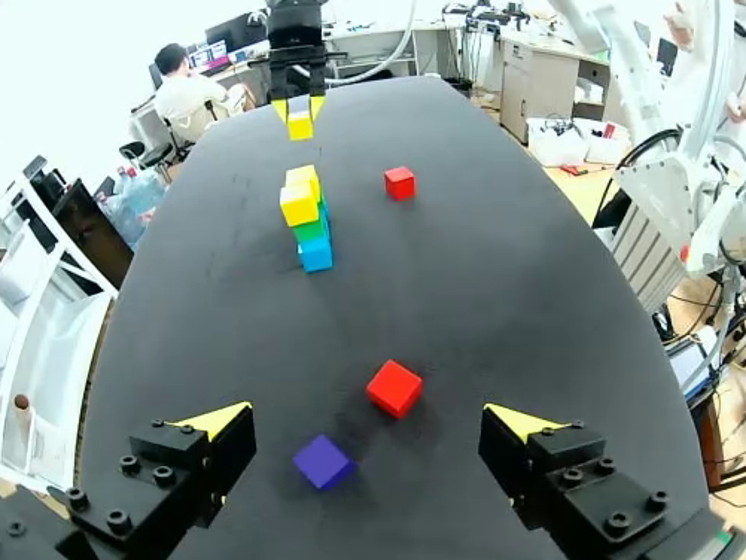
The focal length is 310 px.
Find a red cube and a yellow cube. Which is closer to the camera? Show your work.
Red cube: pixel (396, 385), depth ≈ 22.6 cm
Yellow cube: pixel (297, 198), depth ≈ 28.1 cm
Compare the depths: 22.6 < 28.1
Closer: red cube
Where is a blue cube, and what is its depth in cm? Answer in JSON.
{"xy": [313, 250], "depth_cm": 31.9}
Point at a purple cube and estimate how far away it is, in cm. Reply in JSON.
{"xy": [323, 462], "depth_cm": 19.6}
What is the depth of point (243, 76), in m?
2.121
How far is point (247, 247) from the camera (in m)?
0.385
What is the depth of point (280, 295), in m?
0.329
